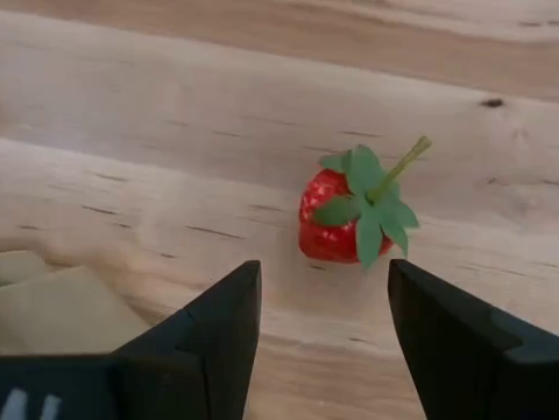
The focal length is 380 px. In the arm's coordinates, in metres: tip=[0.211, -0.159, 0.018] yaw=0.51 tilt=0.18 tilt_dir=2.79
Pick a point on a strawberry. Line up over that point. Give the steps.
Strawberry: at (358, 217)
Where the gripper would land: (331, 263)
Gap right in the image: about 0.007 m
Gap up in the image: about 0.015 m
Image right, in the arm's axes = (cos(yaw), sin(yaw)) = (cos(0.51), sin(0.51)) = (0.873, 0.488)
Image up, in the arm's axes = (-sin(yaw), cos(yaw)) = (-0.488, 0.873)
Move = gap right * image right + gap up * image up = 0.007 * (0.873, 0.488) + 0.015 * (-0.488, 0.873) = (-0.001, 0.017) m
Target = tip + move = (0.211, -0.159) + (-0.001, 0.017) = (0.210, -0.142) m
Length of the move = sqrt((-0.001)^2 + 0.017^2) = 0.017 m
Lined up already (within 0.02 m)? 0.017 < 0.02, so yes
